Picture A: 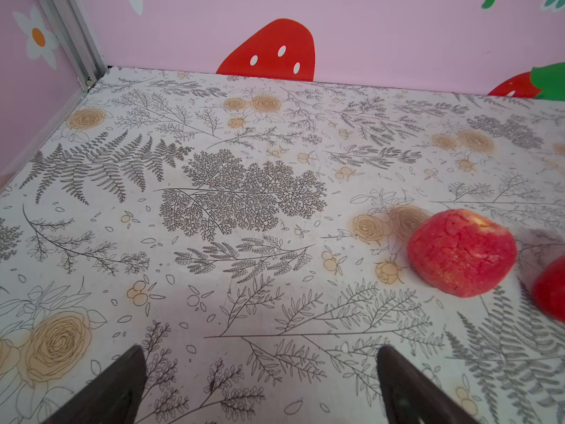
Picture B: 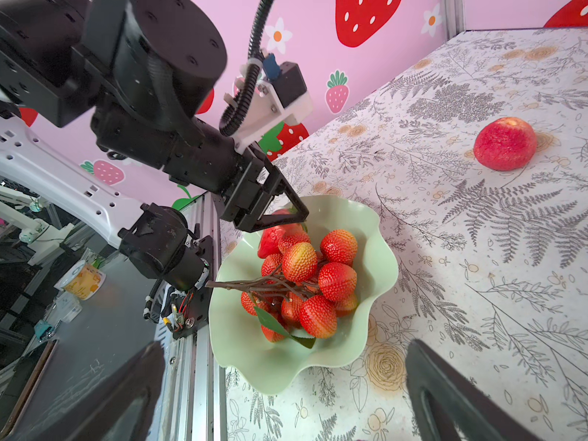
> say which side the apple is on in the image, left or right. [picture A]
right
